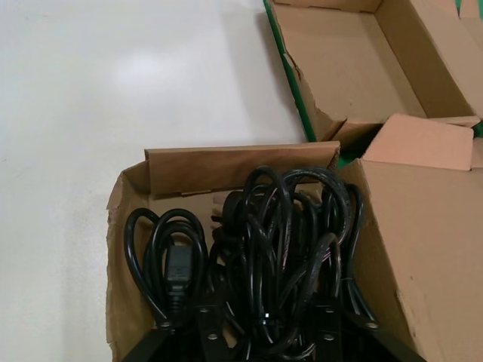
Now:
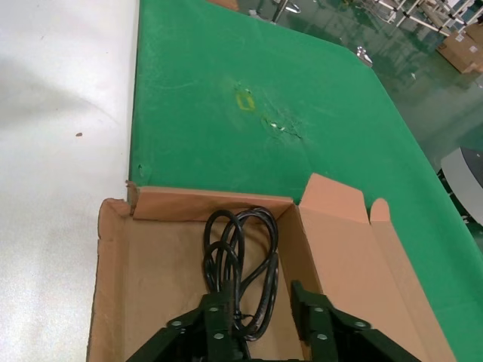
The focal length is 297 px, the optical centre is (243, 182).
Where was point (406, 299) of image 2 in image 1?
out of view
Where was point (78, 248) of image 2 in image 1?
[242, 24]
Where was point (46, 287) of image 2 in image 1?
[231, 42]
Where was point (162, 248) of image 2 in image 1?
[298, 22]
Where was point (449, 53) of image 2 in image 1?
out of view
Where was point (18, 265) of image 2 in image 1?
[210, 31]
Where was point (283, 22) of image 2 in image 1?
out of view
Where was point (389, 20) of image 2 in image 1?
out of view
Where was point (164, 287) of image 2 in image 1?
[306, 43]
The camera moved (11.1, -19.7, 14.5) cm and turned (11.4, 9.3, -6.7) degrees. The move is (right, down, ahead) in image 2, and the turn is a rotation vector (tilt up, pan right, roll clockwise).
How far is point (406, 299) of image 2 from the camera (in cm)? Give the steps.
In image 1: out of view, so can't triangulate
Depth by eye ~ 40.3 cm
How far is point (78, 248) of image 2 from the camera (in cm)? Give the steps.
In image 1: (242, 24)
Lens distortion: small
Corrected for the turn = (242, 24) rotated by (-11.4, -9.3, 6.7) degrees = (209, 91)
Disparity in y = 91 - 248 = -157 px
Pixels from centre = 91 - 182 = -91 px
Depth = (focal length * move down - pixels from centre * move ahead) / disparity = (297 * (-19.7) - (-91) * 14.5) / (-157) = (-5850.9 - (-1319.5)) / (-157) = -4531.4 / (-157) = 28.9 cm
